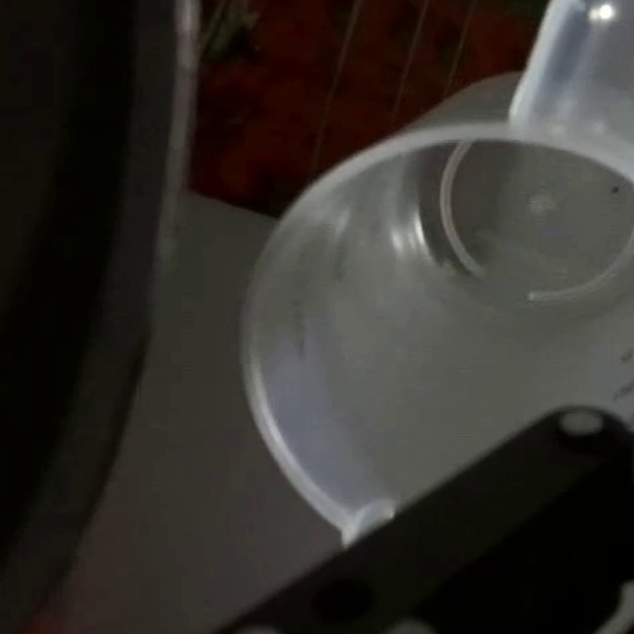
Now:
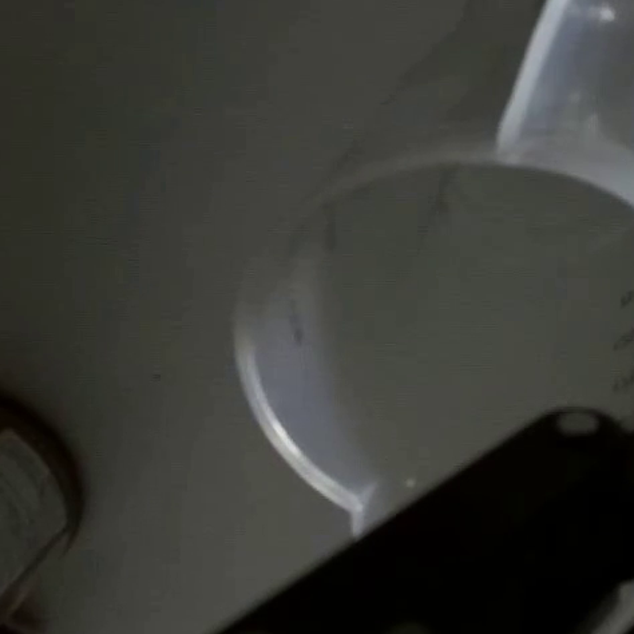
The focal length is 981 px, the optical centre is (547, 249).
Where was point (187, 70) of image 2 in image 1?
hidden
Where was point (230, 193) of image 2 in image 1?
hidden
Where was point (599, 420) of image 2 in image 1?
on the gripper
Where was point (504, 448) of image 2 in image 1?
on the gripper
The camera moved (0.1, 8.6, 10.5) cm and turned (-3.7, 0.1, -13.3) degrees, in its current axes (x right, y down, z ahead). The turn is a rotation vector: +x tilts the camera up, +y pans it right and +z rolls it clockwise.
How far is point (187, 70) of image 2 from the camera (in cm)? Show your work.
Same point in image 1: hidden, so can't triangulate
Estimated depth ≈ 29.6 cm
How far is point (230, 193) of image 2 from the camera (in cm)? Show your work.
Same point in image 1: hidden, so can't triangulate
Estimated depth ≈ 30.7 cm
